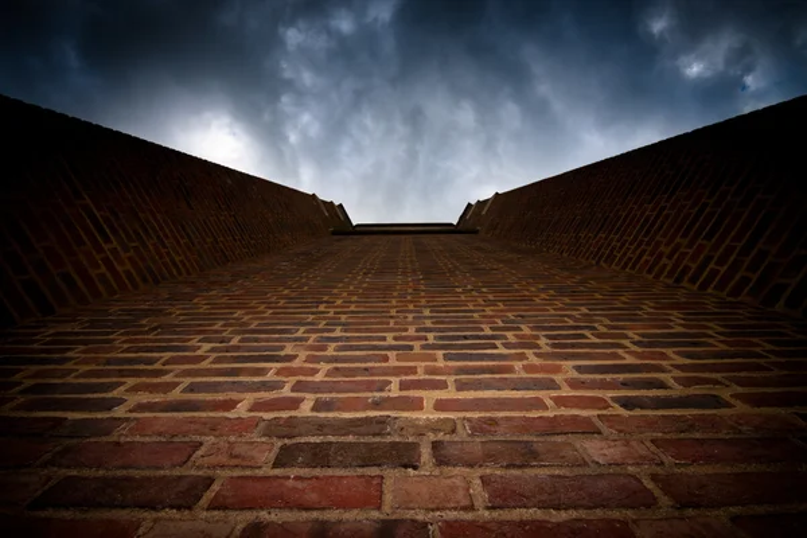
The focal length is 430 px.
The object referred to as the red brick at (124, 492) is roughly 21 centimeters long.
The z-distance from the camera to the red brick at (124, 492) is 52 centimeters.
